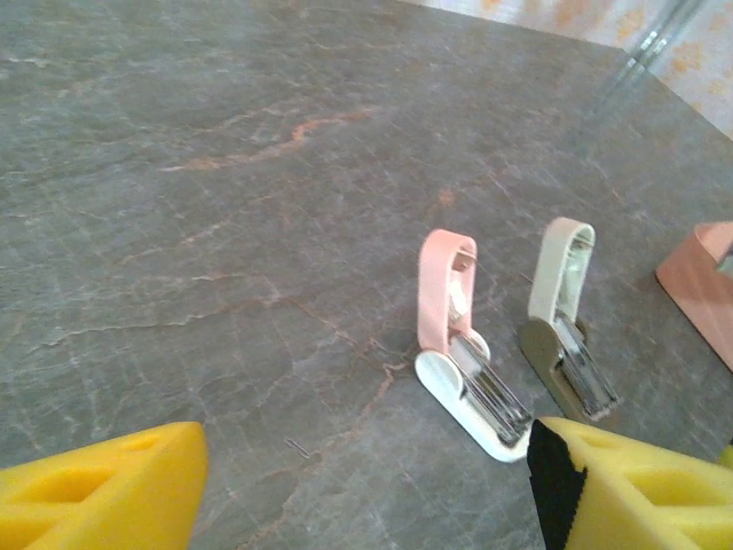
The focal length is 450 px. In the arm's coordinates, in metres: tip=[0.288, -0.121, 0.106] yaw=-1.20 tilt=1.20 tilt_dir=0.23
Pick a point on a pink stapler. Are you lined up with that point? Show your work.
Pink stapler: at (451, 363)
Spot straight below the gripper: (279, 537)
Offset right in the picture ~ 0.063 m
Offset up in the picture ~ 0.069 m
Picture right, in the arm's axes = (cos(yaw), sin(yaw)) = (cos(-1.20), sin(-1.20)) = (0.362, -0.932)
Picture up, in the arm's axes = (-sin(yaw), cos(yaw)) = (0.932, 0.362)
Move = offset right * picture right + offset up * picture up = 0.063 * (0.362, -0.932) + 0.069 * (0.932, 0.362) = (0.087, -0.034) m
Target = tip + move = (0.288, -0.121) + (0.087, -0.034) = (0.375, -0.155) m
Length of the move = sqrt(0.087**2 + (-0.034)**2) = 0.093 m
Lined up (within 0.02 m)? 0.093 >= 0.02, so no
